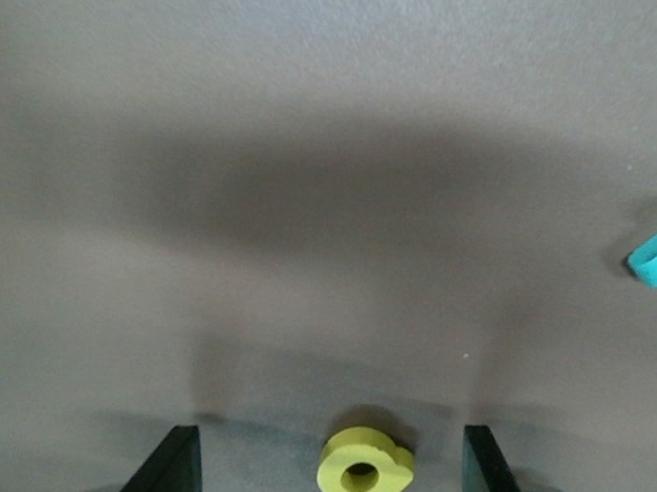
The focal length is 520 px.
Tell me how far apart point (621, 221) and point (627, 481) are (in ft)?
0.278

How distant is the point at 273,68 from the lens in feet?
0.400

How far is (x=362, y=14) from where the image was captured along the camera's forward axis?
0.382 ft

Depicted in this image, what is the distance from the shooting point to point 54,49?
12.4 cm

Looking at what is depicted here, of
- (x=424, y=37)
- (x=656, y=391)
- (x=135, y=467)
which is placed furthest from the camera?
(x=135, y=467)

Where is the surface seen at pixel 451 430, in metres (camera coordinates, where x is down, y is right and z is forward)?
(0.054, 0.036, 0.151)

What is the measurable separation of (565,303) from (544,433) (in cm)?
4.2

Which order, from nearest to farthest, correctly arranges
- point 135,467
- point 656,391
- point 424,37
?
1. point 424,37
2. point 656,391
3. point 135,467

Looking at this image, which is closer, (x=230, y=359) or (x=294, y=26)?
(x=294, y=26)

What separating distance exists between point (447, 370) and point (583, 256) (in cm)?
4.8

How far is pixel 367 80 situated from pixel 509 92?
0.109ft

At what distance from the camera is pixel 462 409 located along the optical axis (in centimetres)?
14.9

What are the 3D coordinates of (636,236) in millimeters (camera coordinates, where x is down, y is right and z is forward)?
(-2, 79, 128)

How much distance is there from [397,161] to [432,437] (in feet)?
0.271

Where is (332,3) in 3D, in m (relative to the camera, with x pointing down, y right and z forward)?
(-0.054, 0.001, 0.116)

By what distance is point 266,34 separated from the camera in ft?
0.392

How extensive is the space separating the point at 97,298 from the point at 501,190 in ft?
0.360

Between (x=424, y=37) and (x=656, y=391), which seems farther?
(x=656, y=391)

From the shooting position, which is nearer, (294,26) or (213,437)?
(294,26)

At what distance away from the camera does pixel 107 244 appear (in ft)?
0.458

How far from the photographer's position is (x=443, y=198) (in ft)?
0.423

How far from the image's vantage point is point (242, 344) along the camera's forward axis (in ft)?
0.480

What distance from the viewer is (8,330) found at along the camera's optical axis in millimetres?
150
